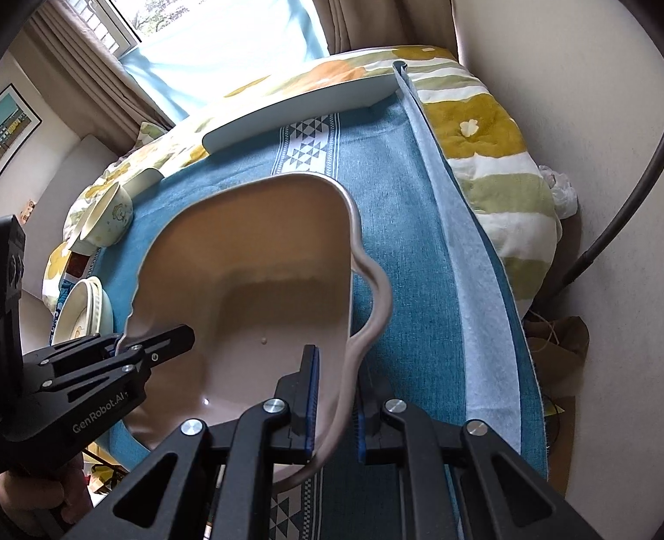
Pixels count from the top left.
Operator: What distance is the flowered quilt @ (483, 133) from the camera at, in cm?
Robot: 42.0cm
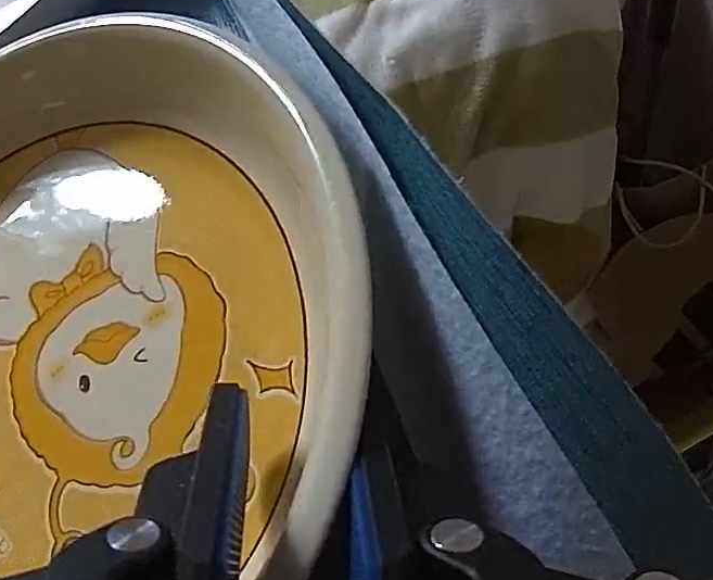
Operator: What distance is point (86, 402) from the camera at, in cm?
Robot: 15.2cm
